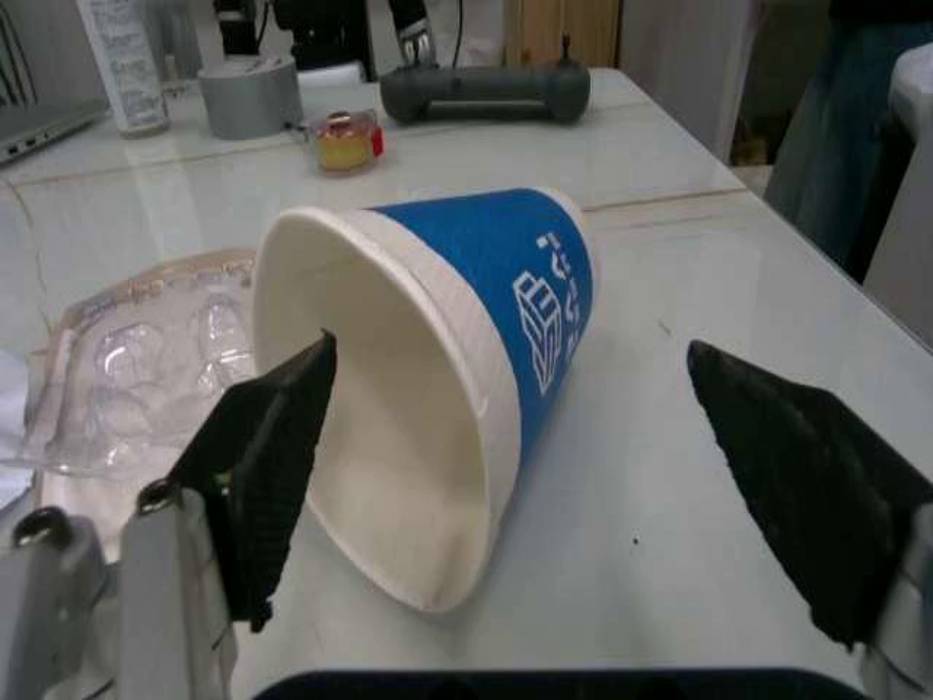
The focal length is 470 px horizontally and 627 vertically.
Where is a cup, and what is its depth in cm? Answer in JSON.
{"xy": [455, 302], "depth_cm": 11.0}
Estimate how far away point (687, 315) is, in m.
0.231
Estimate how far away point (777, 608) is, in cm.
13.2
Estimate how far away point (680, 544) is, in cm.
14.7
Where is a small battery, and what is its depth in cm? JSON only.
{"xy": [347, 137], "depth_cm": 38.6}
